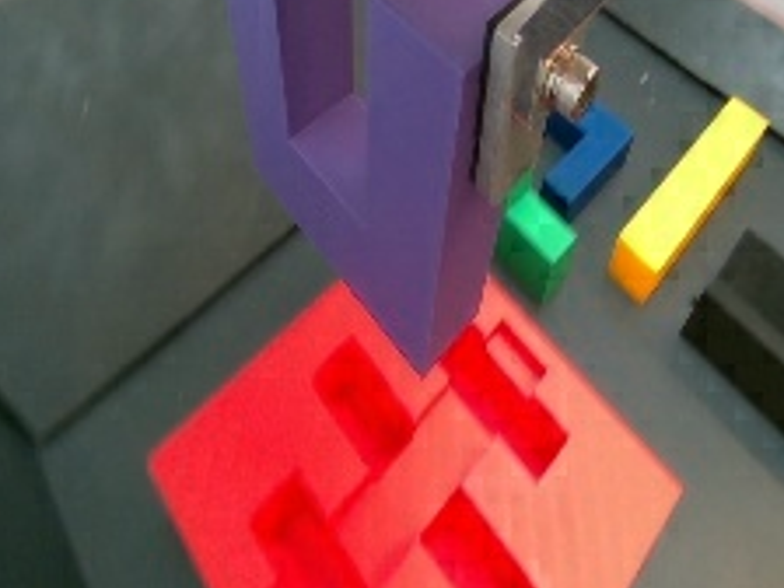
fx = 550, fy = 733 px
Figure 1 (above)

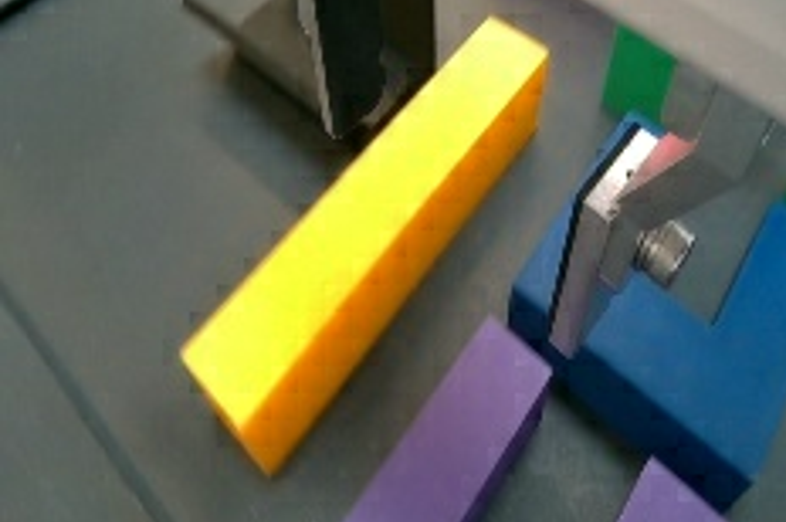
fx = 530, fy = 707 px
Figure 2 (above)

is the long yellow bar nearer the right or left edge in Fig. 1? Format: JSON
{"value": "right"}
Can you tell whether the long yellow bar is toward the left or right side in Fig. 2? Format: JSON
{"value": "left"}
